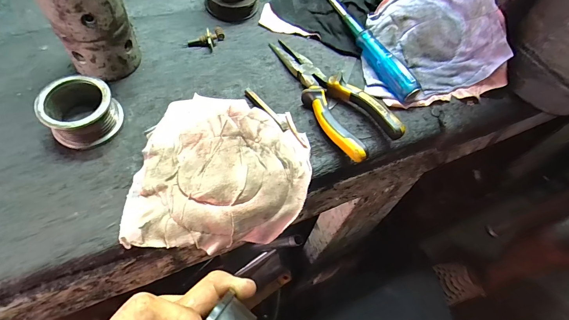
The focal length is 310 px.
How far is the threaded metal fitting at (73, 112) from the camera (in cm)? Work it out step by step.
Edges: (34, 112), (123, 112)
Actual span parallel to the image plane ≈ 8.5 cm
Span in pixels = 123 - 34 = 89 px
Depth = focal length * actual span / span in pixels = 310 * 8.5 / 89 = 29.6 cm
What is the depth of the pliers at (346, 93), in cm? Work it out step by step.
Edges: (269, 43), (403, 135)
Actual span parallel to the image plane ≈ 17.8 cm
Span in pixels = sqrt((403 - 269)^2 + (135 - 43)^2) = 163 px
Depth = focal length * actual span / span in pixels = 310 * 17.8 / 163 = 33.9 cm
